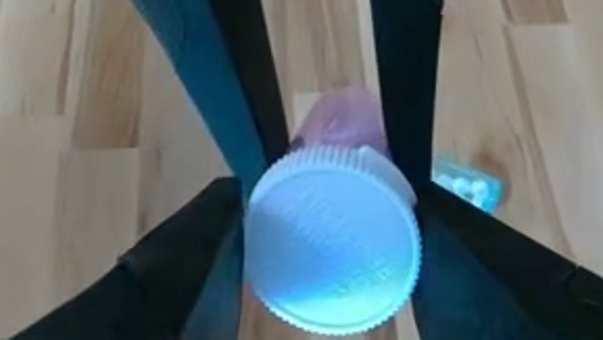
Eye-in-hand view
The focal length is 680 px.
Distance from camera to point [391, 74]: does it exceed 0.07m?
Yes
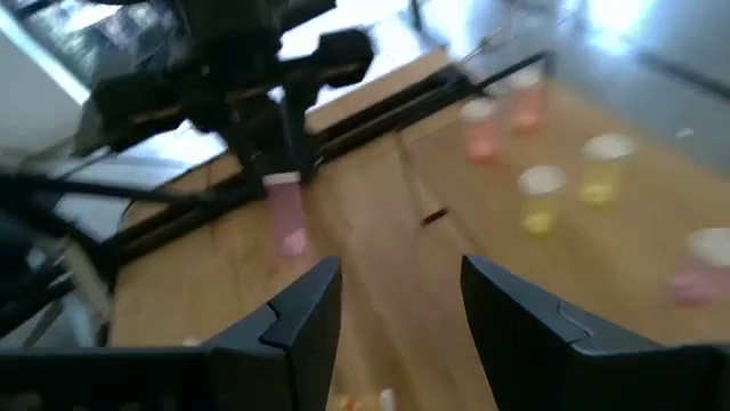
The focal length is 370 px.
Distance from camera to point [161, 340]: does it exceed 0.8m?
No
